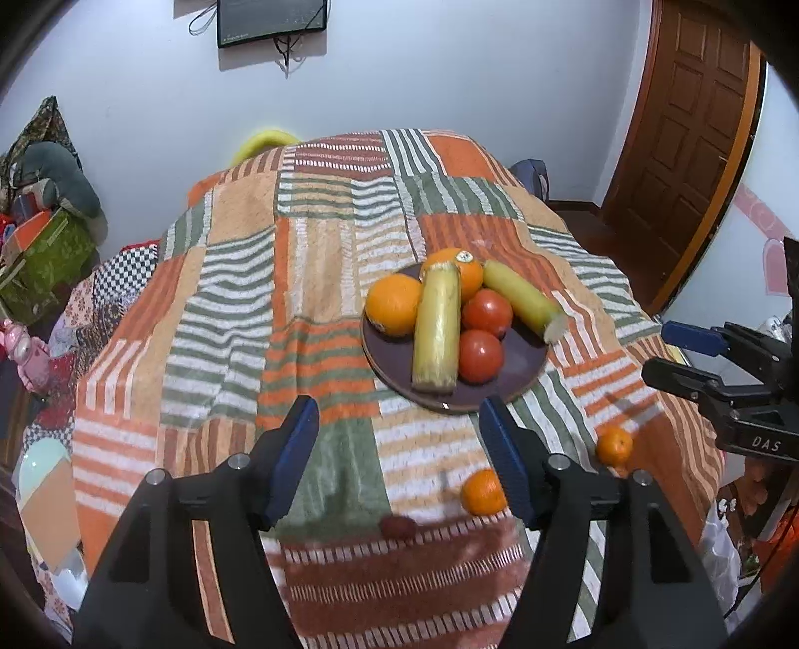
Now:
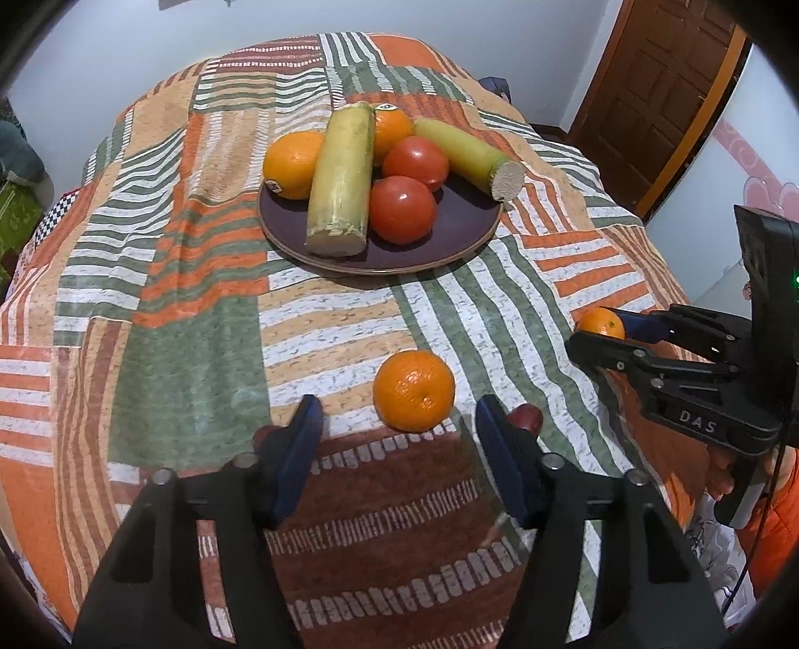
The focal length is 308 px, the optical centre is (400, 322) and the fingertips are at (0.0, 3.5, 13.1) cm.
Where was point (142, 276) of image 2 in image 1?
[256, 382]
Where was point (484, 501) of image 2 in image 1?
[526, 558]
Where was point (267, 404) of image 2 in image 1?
[386, 499]
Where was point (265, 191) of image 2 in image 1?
[367, 325]
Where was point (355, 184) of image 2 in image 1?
[451, 345]
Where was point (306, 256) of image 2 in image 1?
[410, 391]
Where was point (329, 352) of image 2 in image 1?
[430, 464]
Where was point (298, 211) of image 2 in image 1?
[396, 345]
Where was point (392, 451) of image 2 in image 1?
[472, 528]
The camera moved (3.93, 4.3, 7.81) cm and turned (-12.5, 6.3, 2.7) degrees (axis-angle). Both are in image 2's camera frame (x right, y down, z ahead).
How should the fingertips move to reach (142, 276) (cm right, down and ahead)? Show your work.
Same point in image 1: (256, 382)
Lens distortion: too large to triangulate
Depth by eye ~ 17.4 cm
Right of the camera ~ -20.1 cm
Down from the camera ~ -3.6 cm
From the fingertips = (right, down, depth) - fingertips = (-20.1, -3.6, 17.4) - (0.0, 3.5, 13.1) = (-20.1, -7.1, 4.3) cm
Between the fingers? no
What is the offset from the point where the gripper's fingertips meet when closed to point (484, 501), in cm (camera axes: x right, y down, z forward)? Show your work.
Same point in image 1: (526, 558)
Lens distortion: too large to triangulate
Depth by eye ~ 12.3 cm
Right of the camera ~ 3.9 cm
Down from the camera ~ 8.4 cm
From the fingertips = (right, down, depth) - fingertips = (3.9, 8.4, 12.3) - (0.0, 3.5, 13.1) = (3.9, 4.9, -0.8) cm
Between the fingers? no
